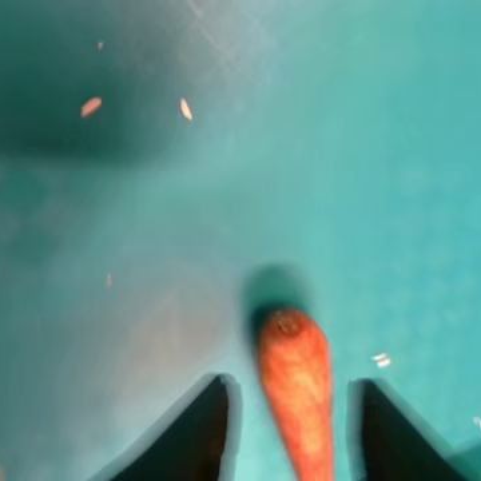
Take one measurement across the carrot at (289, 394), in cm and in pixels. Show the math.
Physical span ≈ 2.4 cm
Edges: (266, 395), (330, 394)
Apparent span = √((330 - 266)² + (395 - 394)²) = 64 px
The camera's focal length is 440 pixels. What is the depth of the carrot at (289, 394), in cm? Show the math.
Depth = focal length × physical span / apparent span = 440 × 2.4 / 64 = 16.5 cm
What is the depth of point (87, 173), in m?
0.129
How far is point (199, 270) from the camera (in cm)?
15.3
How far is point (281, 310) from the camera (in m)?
0.171
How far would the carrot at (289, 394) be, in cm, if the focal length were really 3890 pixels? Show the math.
Depth = focal length × physical span / apparent span = 3890 × 2.4 / 64 = 145.9 cm
